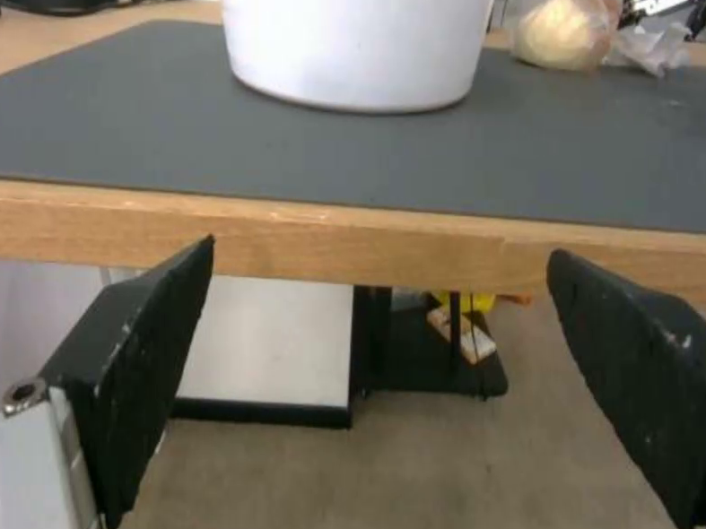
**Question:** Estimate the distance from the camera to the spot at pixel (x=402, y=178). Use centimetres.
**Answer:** 22.2 centimeters

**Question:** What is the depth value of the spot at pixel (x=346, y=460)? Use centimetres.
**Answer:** 108.1 centimeters

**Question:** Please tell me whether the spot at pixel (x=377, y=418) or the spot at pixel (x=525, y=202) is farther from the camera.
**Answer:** the spot at pixel (x=377, y=418)

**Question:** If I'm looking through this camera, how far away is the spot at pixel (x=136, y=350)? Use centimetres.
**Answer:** 8.6 centimeters

